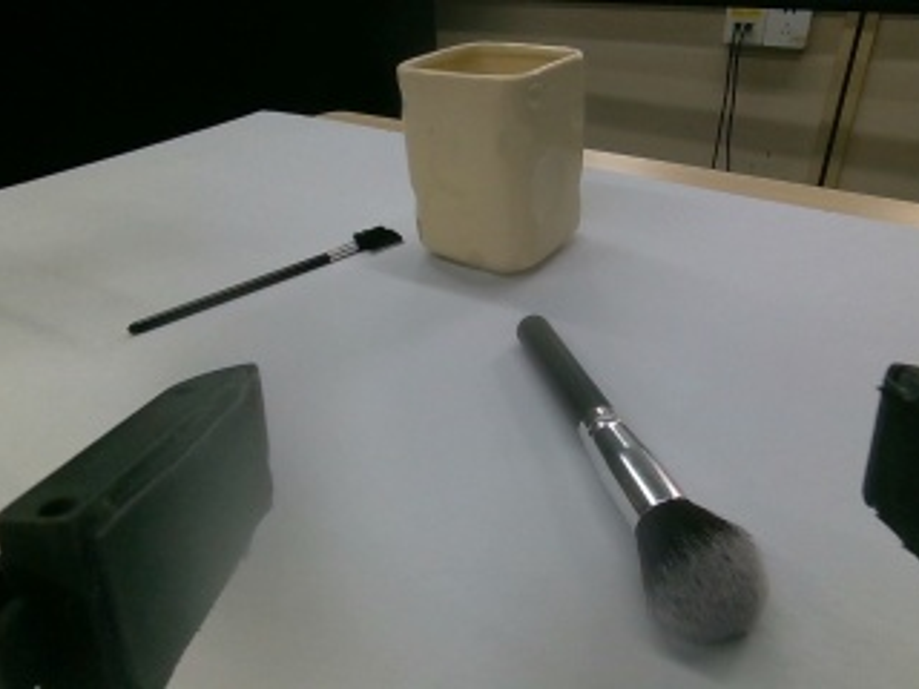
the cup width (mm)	96
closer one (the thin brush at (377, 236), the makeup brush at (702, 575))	makeup brush
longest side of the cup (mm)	136
